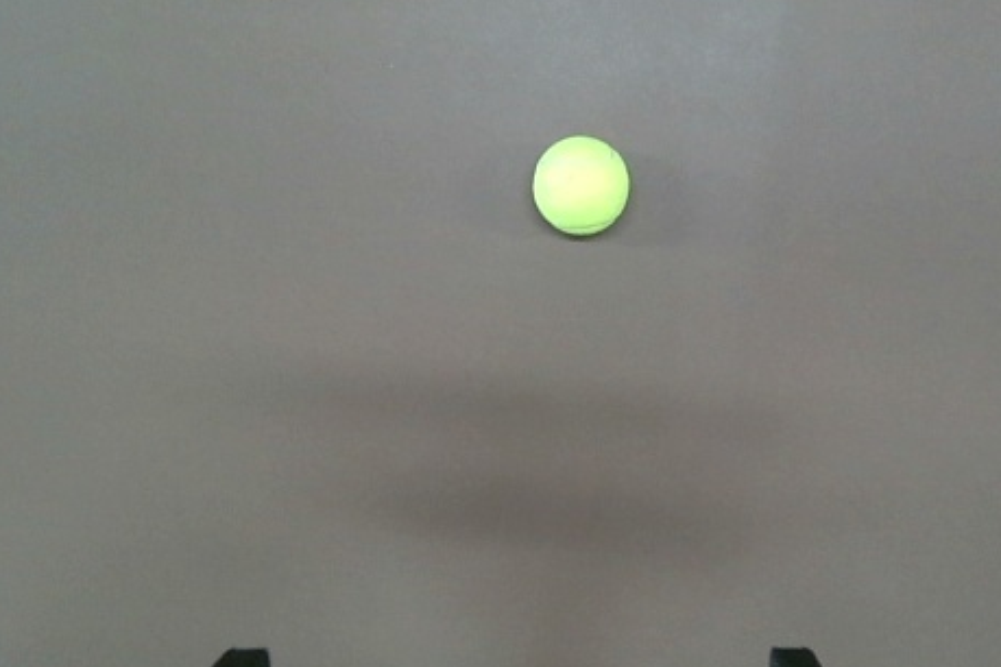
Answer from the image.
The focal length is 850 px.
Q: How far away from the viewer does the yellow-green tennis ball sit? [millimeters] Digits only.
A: 564
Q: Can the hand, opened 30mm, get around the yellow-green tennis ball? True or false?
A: False.
